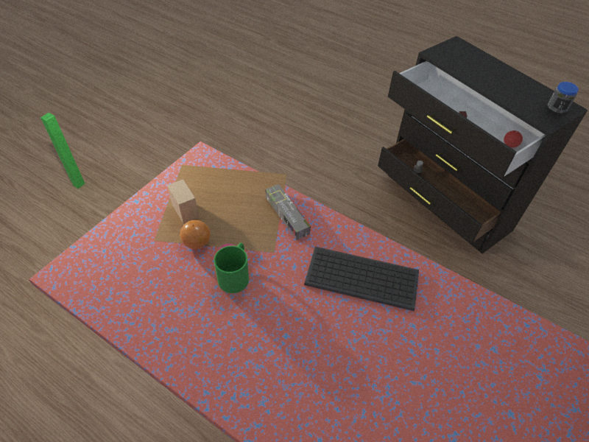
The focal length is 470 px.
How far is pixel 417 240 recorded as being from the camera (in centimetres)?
250.8

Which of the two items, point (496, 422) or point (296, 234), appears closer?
point (496, 422)

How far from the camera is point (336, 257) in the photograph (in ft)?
4.406

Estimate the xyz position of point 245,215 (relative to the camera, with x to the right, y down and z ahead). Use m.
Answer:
(-0.151, -0.017, 1.454)

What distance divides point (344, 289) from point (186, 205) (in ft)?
1.691

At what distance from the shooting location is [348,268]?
1320mm

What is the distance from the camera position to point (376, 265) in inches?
52.32

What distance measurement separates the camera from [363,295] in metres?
1.270

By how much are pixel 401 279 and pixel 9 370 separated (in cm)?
172.3

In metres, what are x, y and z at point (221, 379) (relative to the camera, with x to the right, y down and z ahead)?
(-0.175, 0.378, 1.128)

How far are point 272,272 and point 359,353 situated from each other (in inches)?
12.79

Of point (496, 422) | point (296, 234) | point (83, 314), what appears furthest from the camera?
point (296, 234)

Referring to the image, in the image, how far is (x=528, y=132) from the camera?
201.0 cm

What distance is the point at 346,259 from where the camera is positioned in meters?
1.339

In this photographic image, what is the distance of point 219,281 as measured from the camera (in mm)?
1255

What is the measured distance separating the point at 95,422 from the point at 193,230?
1.088m

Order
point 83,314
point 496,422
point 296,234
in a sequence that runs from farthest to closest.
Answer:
point 296,234
point 83,314
point 496,422

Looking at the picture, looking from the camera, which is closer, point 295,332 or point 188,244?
point 295,332

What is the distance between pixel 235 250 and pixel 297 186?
4.946 feet

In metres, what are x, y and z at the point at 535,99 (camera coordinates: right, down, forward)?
(1.012, -0.508, 1.985)

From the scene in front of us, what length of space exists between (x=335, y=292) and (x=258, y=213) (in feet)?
1.169

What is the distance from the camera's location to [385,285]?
128.8cm
